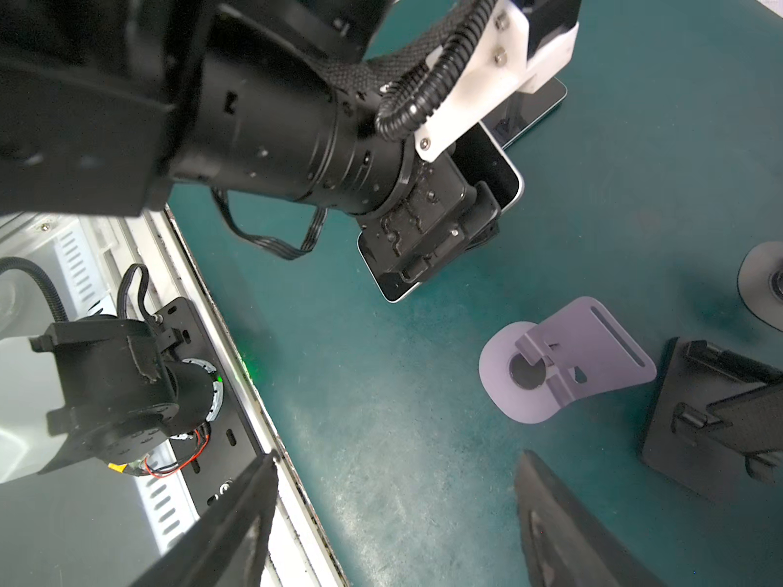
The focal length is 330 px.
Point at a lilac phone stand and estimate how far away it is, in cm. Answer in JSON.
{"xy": [565, 361], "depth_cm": 24.9}
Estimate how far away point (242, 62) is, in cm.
10.0
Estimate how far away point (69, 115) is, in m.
0.07
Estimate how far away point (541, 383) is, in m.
0.30
